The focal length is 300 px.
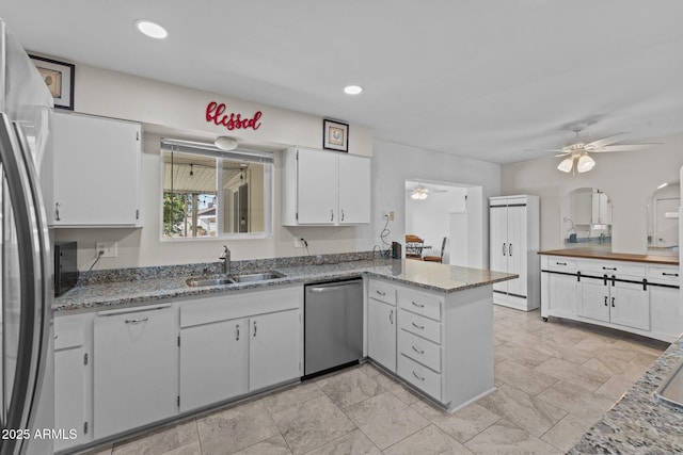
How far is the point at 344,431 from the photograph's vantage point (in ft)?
6.62

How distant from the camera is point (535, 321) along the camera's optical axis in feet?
13.8

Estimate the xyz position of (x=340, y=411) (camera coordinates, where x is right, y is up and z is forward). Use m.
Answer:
(0.00, -1.36, 2.21)

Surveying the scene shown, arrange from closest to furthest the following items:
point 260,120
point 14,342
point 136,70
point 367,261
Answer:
point 14,342 < point 136,70 < point 260,120 < point 367,261

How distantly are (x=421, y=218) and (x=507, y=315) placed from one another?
551cm

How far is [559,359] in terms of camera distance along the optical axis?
120 inches

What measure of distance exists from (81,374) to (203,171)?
181cm

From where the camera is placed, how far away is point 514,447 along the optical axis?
6.11ft

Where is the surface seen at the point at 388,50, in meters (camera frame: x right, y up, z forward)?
(0.31, 1.17, 1.98)

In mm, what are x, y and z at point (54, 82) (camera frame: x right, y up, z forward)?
(-1912, 968, 2008)

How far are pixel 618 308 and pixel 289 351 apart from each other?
3.92m

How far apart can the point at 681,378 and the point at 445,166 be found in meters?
4.12

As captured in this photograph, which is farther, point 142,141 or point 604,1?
point 142,141

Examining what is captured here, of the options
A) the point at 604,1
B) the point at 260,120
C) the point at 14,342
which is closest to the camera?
the point at 14,342

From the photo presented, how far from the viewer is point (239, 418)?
2.14 m

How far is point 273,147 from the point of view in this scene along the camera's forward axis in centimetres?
305

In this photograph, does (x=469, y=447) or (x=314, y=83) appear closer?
(x=469, y=447)

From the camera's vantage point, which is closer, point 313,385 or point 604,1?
point 604,1

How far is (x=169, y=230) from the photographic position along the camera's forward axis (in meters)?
2.69

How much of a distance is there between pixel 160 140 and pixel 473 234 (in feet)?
15.8

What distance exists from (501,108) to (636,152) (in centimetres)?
254

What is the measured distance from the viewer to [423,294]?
236 cm

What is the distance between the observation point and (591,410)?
221 cm
